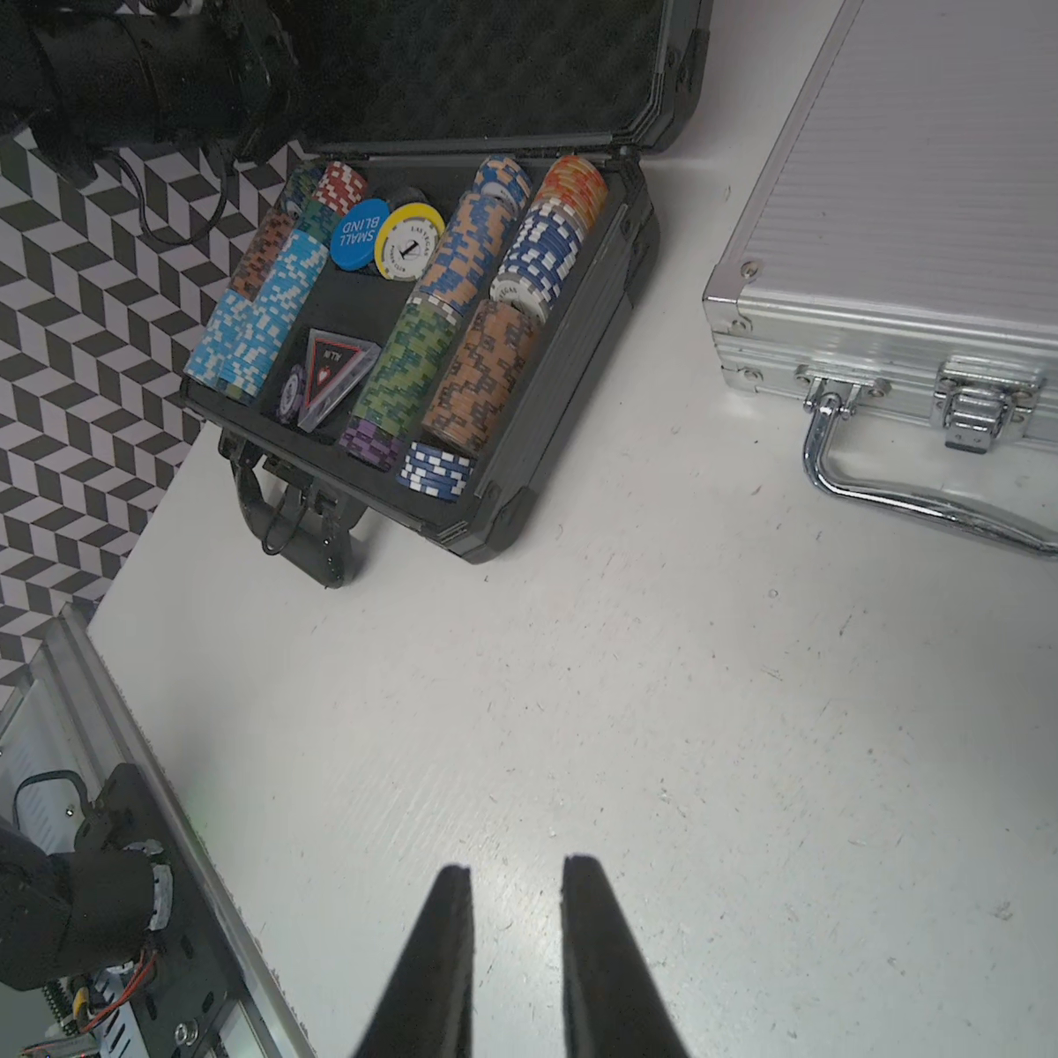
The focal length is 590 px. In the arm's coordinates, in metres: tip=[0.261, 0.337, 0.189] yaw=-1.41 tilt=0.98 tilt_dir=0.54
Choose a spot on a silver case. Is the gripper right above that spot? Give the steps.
Silver case: at (1017, 228)
Spot straight below the gripper: (679, 850)
Gap right in the picture ≈ 0.141 m
Gap up in the picture ≈ 0.177 m
Picture right, in the arm's axes = (cos(yaw), sin(yaw)) = (cos(-1.41), sin(-1.41)) = (0.160, -0.987)
Picture up, in the arm's axes = (-sin(yaw), cos(yaw)) = (0.987, 0.160)
Move = gap right × picture right + gap up × picture up = 0.141 × (0.160, -0.987) + 0.177 × (0.987, 0.160) = (0.197, -0.111) m
Goal = tip + move = (0.261, 0.337) + (0.197, -0.111) = (0.458, 0.226) m
Length of the move = √(0.197² + (-0.111)²) = 0.226 m
Lined up (within 0.02 m)? 0.226 ≥ 0.02, so no
